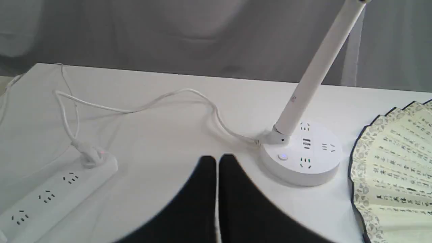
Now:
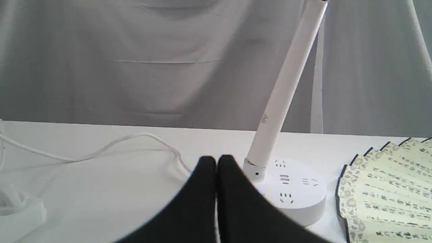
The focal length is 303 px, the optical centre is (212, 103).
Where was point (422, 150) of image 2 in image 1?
out of view
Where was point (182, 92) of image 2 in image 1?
[216, 19]
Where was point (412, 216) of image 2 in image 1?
[413, 182]
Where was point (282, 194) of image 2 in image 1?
[303, 159]
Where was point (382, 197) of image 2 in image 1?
[391, 161]
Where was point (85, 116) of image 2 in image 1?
[125, 40]
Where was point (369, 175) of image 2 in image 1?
[385, 138]
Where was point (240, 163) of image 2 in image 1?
[269, 120]
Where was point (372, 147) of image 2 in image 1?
[395, 106]
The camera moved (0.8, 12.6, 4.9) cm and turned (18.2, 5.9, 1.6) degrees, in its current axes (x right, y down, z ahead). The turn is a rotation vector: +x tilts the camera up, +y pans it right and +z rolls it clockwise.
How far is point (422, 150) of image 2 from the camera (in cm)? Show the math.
Same point in image 1: out of view, so can't triangulate
Depth ≈ 65.0 cm
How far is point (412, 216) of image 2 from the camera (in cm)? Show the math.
Same point in image 1: (413, 182)
Lens distortion: small
Without the rotation = (413, 182) rotated by (-18.2, -5.9, -1.6) degrees = (398, 283)
Shift in y = 283 - 216 = 67 px
Pixels from centre = 283 - 103 = 180 px
Depth = (focal length · move down - pixels from centre · move ahead) / shift = (303 · 12.6 - 180 · 4.9) / 67 = (3817.8 - 882) / 67 = 2935.8 / 67 = 43.8 cm
